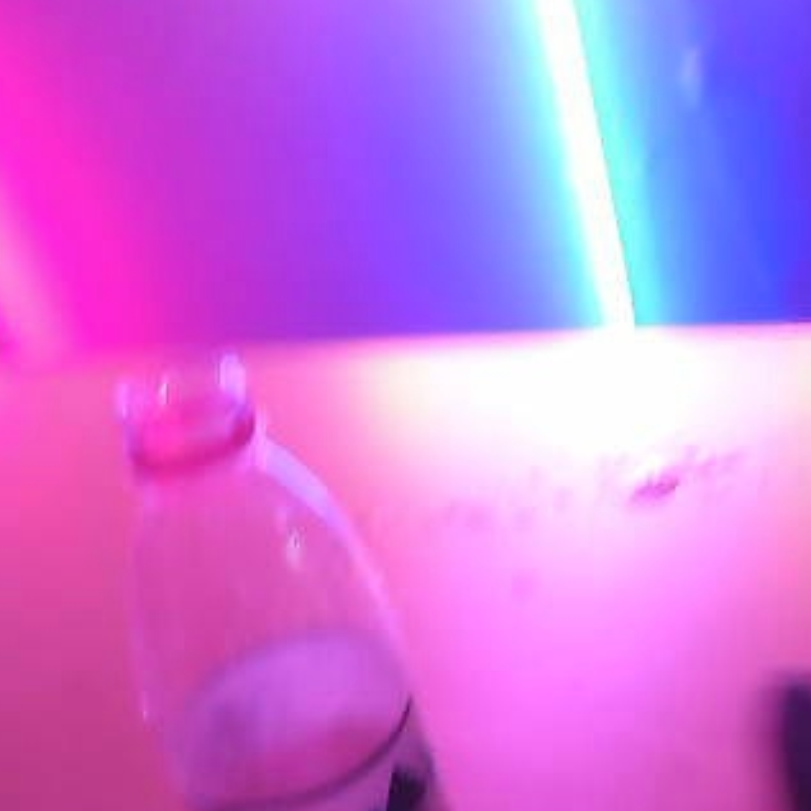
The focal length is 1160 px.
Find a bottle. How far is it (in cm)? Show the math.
Location: (267, 669)
Opposite edges: (137, 666), (383, 597)
Size in pixels = √((383 - 137)² + (666 - 597)²) = 255 px
Real size ≈ 6.5 cm
Depth = focal length · real size / size in pixels = 1160 · 6.5 / 255 = 29.6 cm
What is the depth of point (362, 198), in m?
2.132
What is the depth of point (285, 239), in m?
2.226
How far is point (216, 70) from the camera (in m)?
2.136
